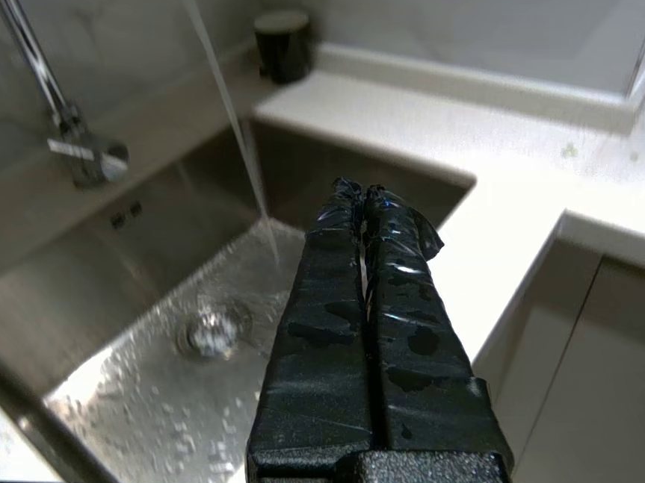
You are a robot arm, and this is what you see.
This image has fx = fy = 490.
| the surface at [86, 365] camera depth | 68 centimeters |
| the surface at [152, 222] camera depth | 70 centimeters |
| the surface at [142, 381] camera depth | 66 centimeters |
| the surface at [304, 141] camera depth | 73 centimeters |
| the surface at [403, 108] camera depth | 72 centimeters |
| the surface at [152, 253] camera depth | 72 centimeters |
